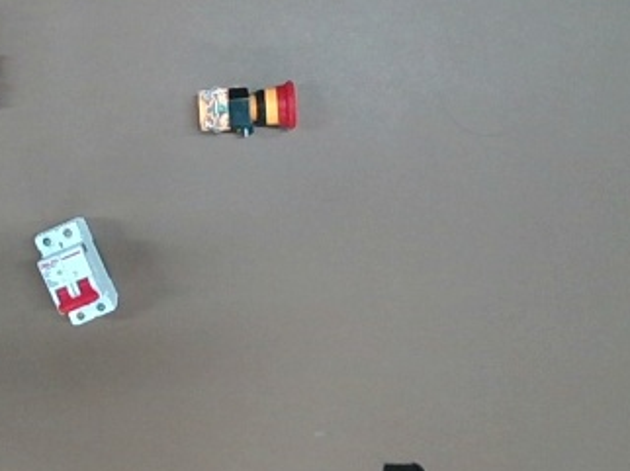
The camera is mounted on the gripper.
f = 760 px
(1) What's the camera's distance to the spot at (578, 376)? (in centimetres)
Solution: 69.0 centimeters
(2) Please tell me the depth of the spot at (85, 2) as seen from the camera. (in centimetres)
Solution: 58.5 centimeters
(3) Give me the range from the camera to the spot at (180, 178). (in centimetres)
Solution: 61.7 centimeters
(4) Estimate how far from the lens the spot at (44, 98) is. (in centimetres)
Solution: 59.1 centimeters
(5) Based on this photo, what's the distance between the spot at (44, 98) and the spot at (519, 215)? (in centimetres)
Solution: 40.7 centimeters
(6) What's the camera's distance to the spot at (519, 215)? (in centimetres)
Solution: 66.3 centimeters
(7) does the spot at (429, 409) exceed 29 centimeters in distance from the camera
Write 1 for yes and 0 for no.
Solution: 1
